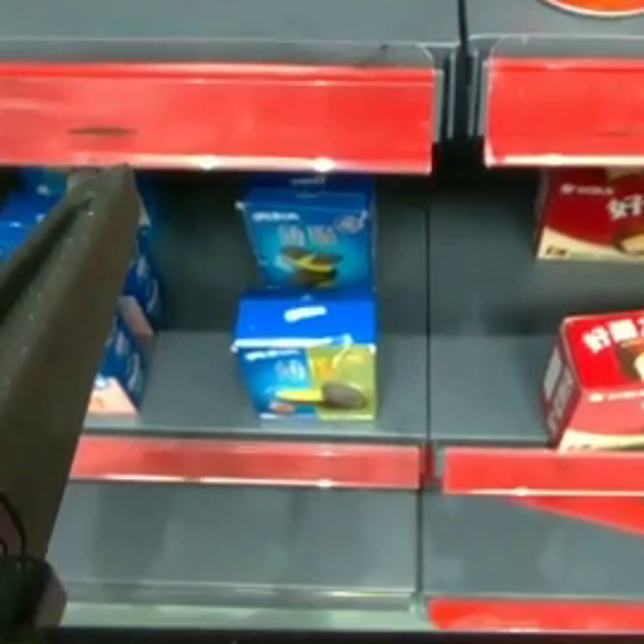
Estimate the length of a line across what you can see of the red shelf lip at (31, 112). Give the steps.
Physical span ≈ 3.8 cm
Opposite edges: (31, 163), (32, 65)
Span in pixels = √((32 − 31)² + (163 − 65)²) = 98 px
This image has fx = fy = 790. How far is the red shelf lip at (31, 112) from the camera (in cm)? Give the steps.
Depth = focal length × physical span ÷ span in pixels = 790 × 3.8 ÷ 98 = 30.6 cm
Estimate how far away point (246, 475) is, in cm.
63.9
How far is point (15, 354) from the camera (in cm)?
8.6
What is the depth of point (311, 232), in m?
0.605
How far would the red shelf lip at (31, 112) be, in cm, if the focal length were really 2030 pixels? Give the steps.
Depth = focal length × physical span ÷ span in pixels = 2030 × 3.8 ÷ 98 = 78.7 cm
